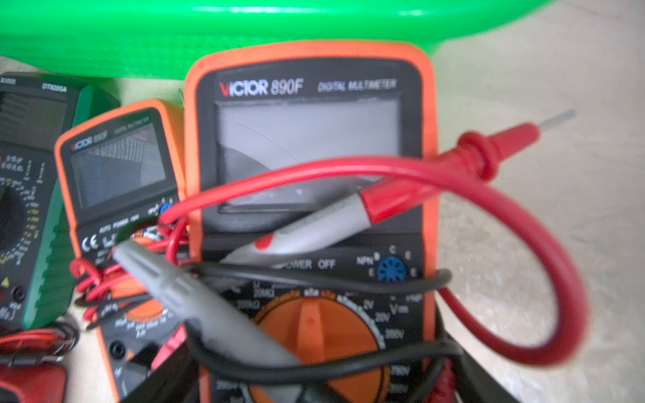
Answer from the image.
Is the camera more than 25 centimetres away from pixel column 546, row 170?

No.

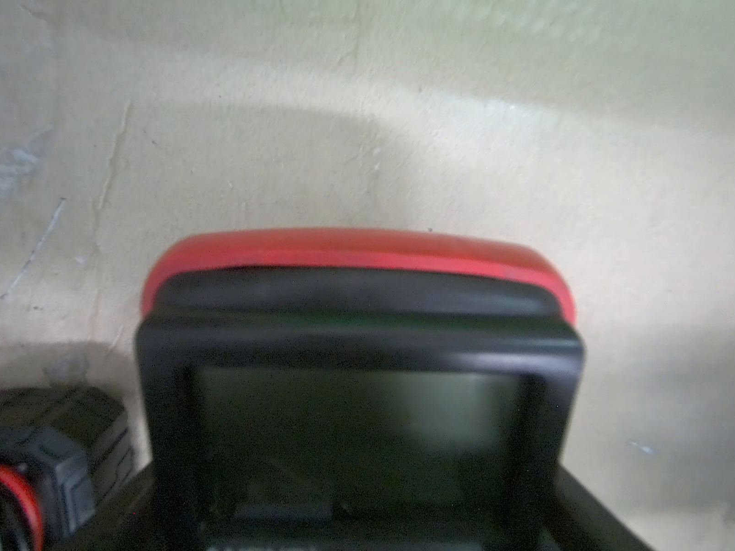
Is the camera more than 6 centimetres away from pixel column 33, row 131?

Yes.

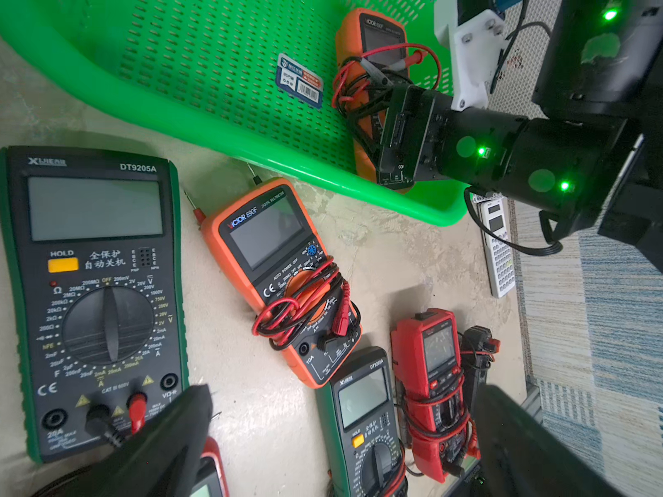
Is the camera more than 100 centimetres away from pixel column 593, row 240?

No.

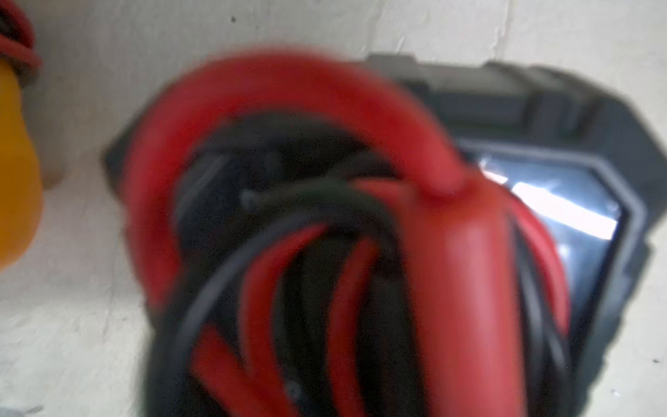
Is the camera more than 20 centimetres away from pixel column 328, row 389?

No.

